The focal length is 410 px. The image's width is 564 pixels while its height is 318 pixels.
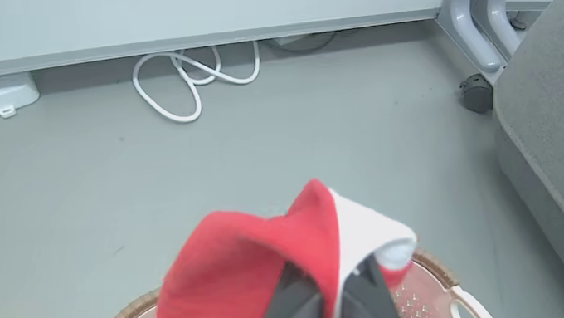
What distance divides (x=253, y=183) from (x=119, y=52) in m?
0.258

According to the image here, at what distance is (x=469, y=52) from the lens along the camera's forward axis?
64.5 cm

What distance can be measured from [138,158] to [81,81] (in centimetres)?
18.0

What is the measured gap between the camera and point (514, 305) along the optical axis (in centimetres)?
45.2

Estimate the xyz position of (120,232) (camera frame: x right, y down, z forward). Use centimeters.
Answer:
(-19.1, 9.0, 51.2)

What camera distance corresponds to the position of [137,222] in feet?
1.709

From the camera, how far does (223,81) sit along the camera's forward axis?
2.216 ft

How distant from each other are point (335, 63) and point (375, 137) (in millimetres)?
173

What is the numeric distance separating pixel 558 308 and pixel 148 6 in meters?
0.652

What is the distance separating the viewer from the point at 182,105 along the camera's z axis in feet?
2.101

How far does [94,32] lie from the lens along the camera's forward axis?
1.883 ft

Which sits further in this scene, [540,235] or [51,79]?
[51,79]

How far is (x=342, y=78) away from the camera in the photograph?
69.4 centimetres

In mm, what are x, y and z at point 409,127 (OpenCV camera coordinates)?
(204, -51, 631)

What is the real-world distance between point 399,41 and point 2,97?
0.637m

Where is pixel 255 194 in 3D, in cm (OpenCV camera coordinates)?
(-3.4, 4.8, 54.8)

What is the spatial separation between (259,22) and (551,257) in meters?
0.533

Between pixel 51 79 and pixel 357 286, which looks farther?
pixel 51 79

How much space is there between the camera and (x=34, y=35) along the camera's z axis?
555mm

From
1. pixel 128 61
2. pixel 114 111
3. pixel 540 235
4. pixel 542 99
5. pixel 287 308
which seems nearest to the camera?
pixel 287 308

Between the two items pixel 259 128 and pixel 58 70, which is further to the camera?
pixel 58 70

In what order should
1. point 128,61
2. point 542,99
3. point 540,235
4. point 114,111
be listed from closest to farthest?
point 542,99 < point 540,235 < point 114,111 < point 128,61

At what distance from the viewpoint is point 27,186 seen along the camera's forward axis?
1.804 ft
